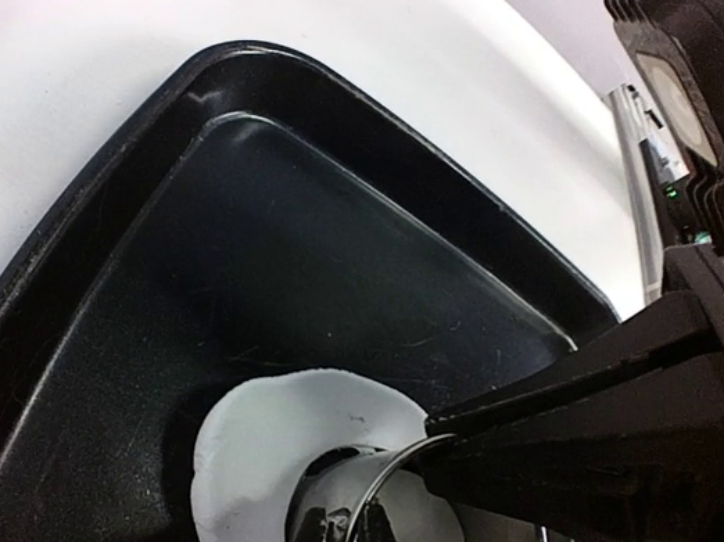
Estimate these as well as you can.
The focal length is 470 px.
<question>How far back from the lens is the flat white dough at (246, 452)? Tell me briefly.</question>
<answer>12.1 cm from the camera.</answer>
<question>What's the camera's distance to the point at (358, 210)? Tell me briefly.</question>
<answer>19.3 cm.</answer>
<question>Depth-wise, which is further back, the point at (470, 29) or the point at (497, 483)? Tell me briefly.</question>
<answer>It's the point at (470, 29).</answer>
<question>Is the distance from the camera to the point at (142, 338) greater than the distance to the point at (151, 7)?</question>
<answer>No.</answer>
